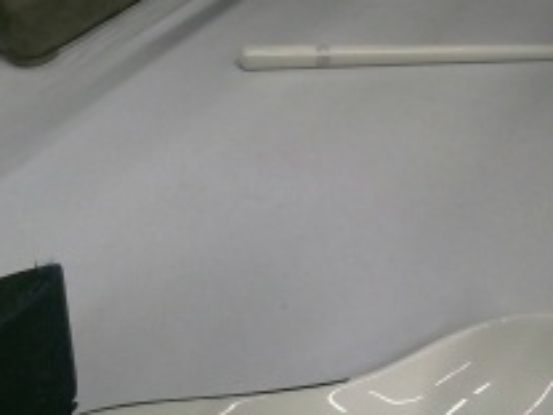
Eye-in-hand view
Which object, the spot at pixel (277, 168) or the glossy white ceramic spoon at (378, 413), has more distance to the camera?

I think the spot at pixel (277, 168).

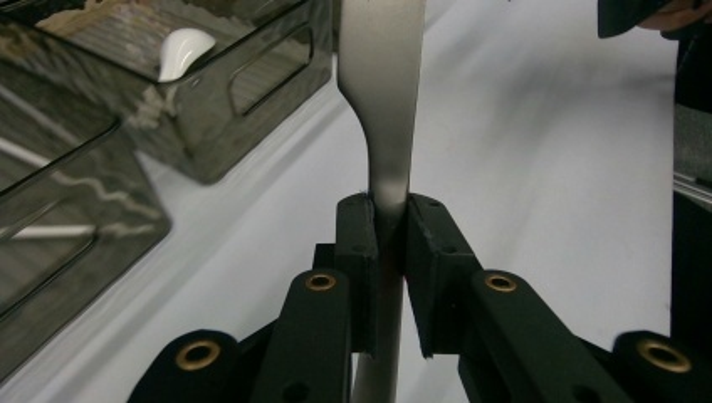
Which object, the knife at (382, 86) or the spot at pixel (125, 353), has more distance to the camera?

I think the spot at pixel (125, 353).

